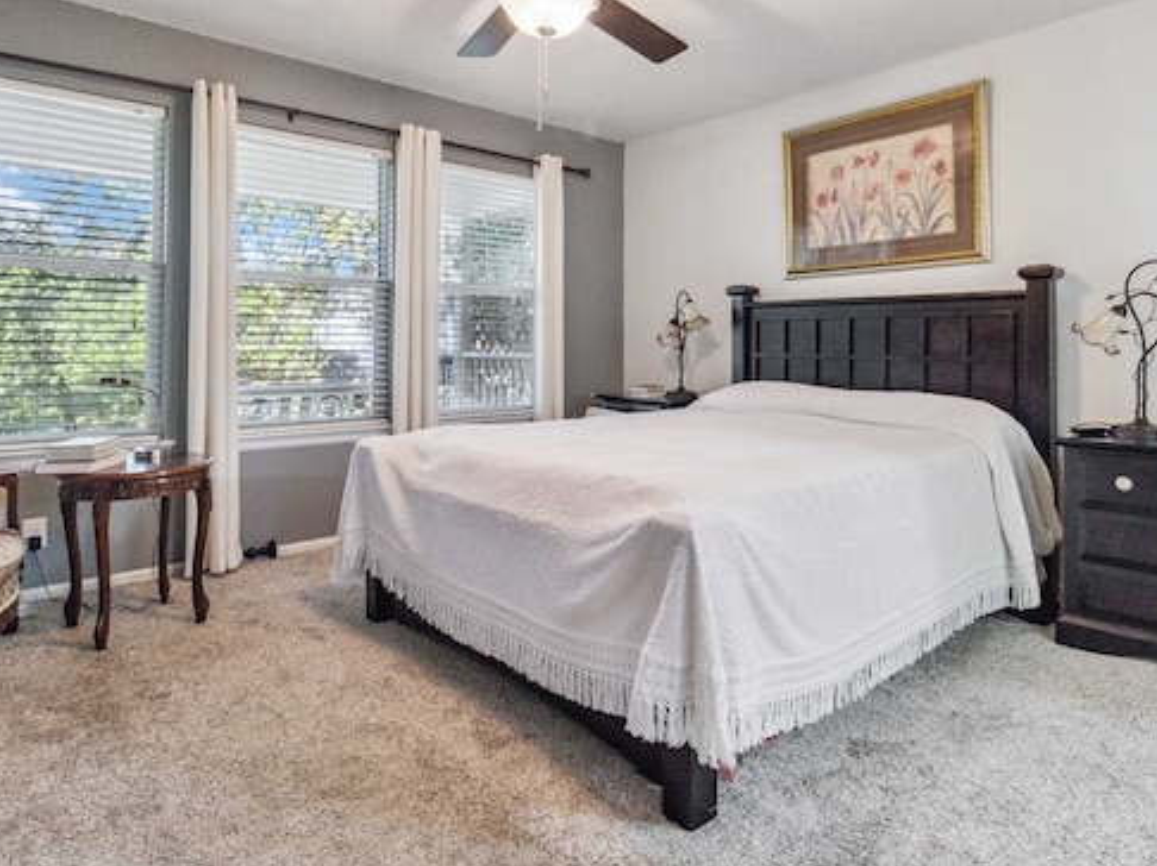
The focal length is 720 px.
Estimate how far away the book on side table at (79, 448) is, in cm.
264.8
